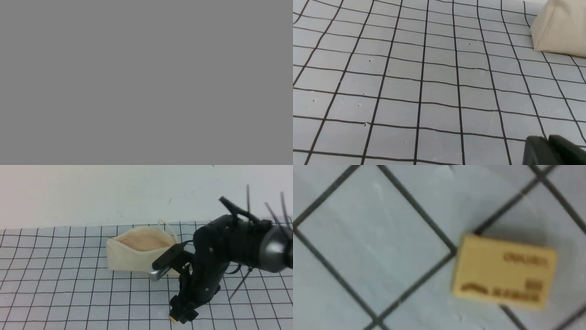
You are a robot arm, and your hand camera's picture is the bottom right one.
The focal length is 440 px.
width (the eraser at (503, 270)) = 2.5 cm.
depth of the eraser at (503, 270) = 17.4 cm.
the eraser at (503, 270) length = 3.9 cm.
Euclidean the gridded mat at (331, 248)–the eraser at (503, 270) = 6.9 cm.
